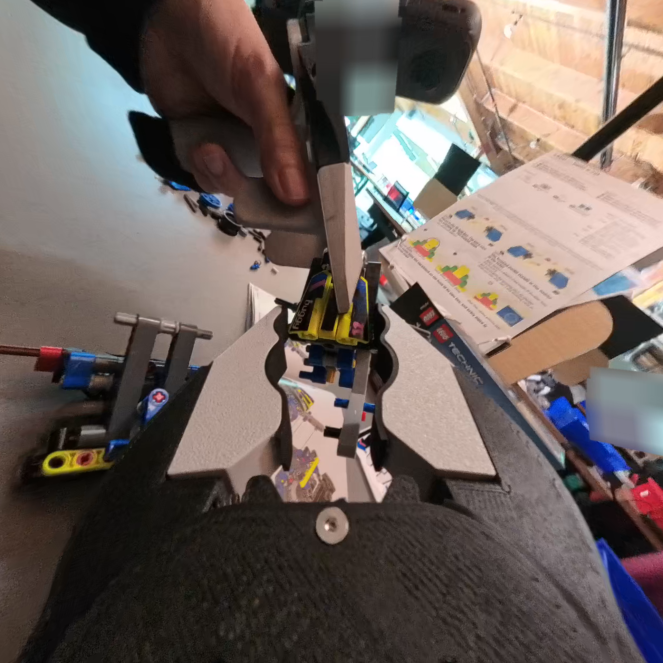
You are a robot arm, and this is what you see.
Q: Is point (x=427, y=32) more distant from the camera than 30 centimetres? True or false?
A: False
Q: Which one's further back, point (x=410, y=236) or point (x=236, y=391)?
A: Point (x=410, y=236)
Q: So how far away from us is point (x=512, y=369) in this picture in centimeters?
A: Approx. 40.2 centimetres
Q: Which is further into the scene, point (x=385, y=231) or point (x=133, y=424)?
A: Point (x=385, y=231)
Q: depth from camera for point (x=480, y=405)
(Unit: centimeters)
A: Approx. 7.8 centimetres
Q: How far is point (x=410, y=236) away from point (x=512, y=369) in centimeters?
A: Approx. 31.3 centimetres
